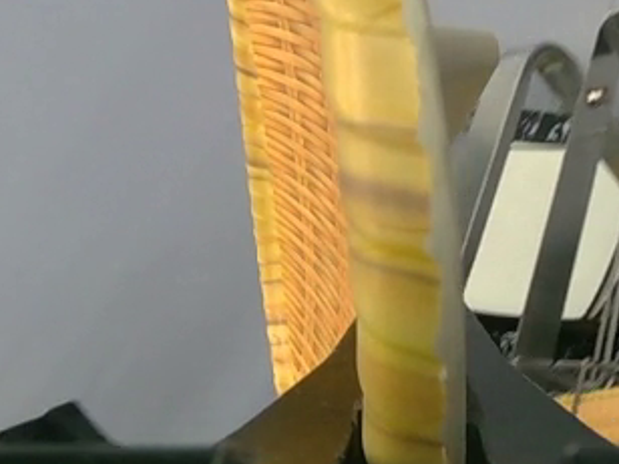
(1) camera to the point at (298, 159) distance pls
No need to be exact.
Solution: Roughly 0.22 meters.
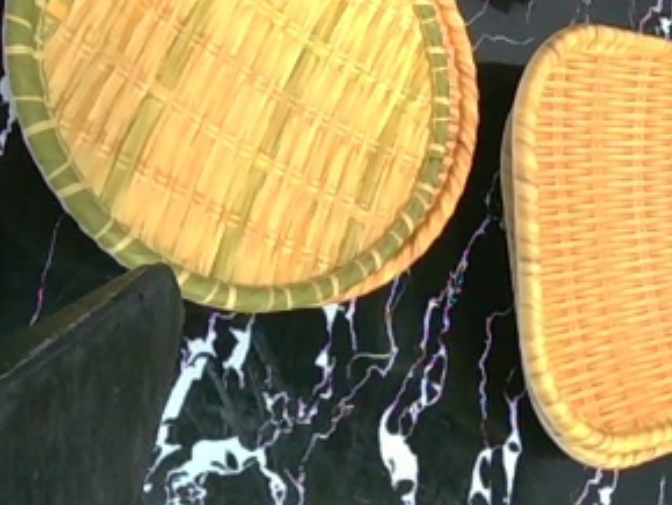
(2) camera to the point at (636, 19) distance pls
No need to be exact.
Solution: Roughly 0.49 meters.
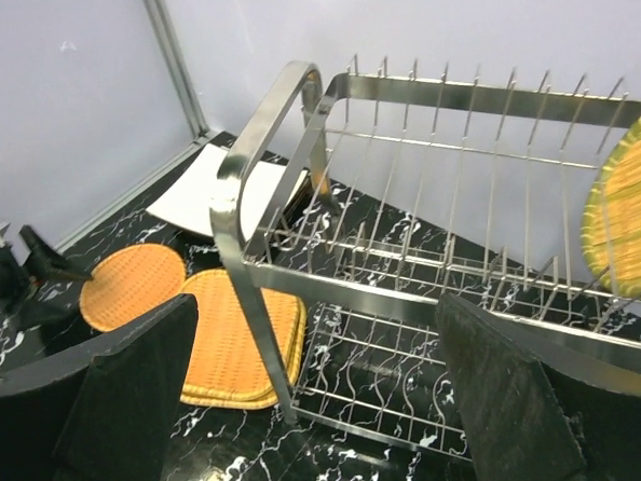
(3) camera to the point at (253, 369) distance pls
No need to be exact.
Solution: Roughly 0.60 meters.
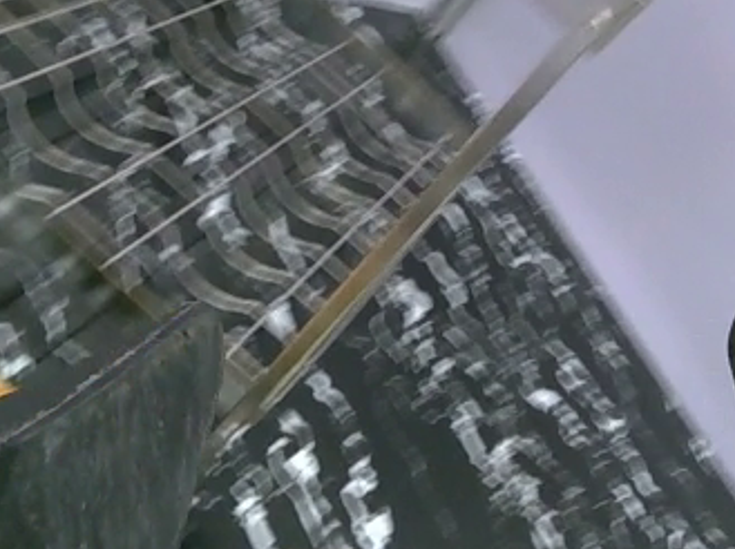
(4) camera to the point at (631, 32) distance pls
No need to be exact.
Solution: Roughly 0.83 meters.
